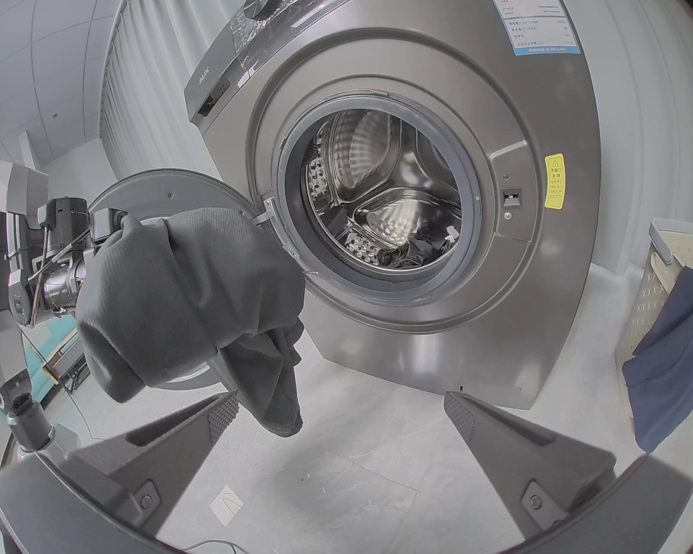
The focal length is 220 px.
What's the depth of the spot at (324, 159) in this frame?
0.594 metres
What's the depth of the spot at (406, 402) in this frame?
0.507 metres
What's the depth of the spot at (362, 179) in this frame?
0.591 metres
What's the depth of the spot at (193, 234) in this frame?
0.136 metres
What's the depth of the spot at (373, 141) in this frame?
0.505 metres
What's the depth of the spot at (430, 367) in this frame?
0.432 metres
